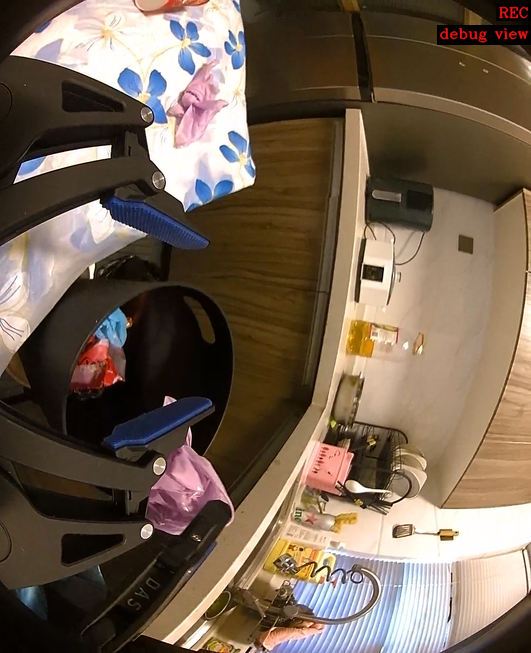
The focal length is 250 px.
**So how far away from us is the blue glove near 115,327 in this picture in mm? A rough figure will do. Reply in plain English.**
282 millimeters, roughly.

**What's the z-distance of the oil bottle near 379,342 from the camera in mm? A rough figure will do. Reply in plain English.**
Roughly 966 millimeters from the viewpoint.

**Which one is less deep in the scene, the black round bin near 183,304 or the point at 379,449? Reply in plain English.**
The black round bin near 183,304 is closest.

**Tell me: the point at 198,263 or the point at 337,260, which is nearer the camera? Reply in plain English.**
Going with the point at 337,260.

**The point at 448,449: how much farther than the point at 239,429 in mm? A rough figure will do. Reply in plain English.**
Approximately 419 millimeters.

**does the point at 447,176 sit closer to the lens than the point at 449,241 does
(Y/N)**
Y

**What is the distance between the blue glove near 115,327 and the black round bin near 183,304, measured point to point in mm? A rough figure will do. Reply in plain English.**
I'd say 104 millimeters.

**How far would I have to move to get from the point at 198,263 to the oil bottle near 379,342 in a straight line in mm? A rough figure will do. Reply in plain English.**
Straight line: 781 millimeters.

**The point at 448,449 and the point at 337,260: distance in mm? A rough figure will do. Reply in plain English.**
About 1254 millimeters apart.

